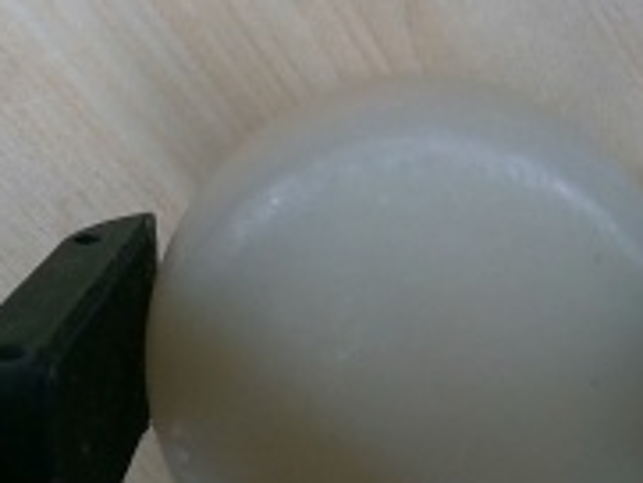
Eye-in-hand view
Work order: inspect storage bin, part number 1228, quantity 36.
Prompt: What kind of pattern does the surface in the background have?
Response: Light wood grain

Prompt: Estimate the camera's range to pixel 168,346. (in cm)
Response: 8.2

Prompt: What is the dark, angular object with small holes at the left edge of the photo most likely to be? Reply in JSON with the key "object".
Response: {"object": "gripper finger"}

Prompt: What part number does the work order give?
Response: 1228

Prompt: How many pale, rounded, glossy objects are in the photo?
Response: There is one pale, rounded, glossy object.

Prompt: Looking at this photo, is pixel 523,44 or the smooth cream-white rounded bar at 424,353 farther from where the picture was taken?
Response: pixel 523,44

